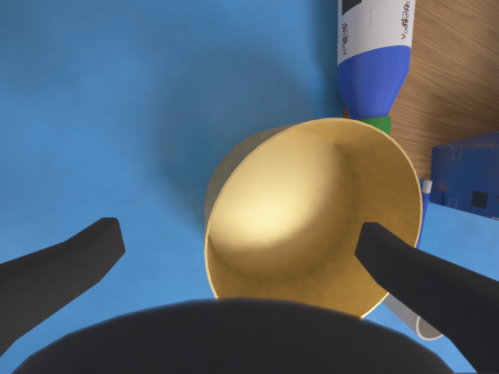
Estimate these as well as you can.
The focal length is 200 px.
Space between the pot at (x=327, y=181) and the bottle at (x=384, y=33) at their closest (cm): 0.7 cm
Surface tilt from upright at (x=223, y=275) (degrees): 0 deg
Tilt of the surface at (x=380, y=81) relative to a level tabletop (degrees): 34 deg
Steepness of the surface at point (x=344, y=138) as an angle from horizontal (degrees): 90 deg
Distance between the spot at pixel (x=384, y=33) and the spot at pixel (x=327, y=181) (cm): 11.1 cm
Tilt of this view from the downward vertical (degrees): 18 deg
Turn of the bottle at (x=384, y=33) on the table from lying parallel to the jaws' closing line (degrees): 83 deg
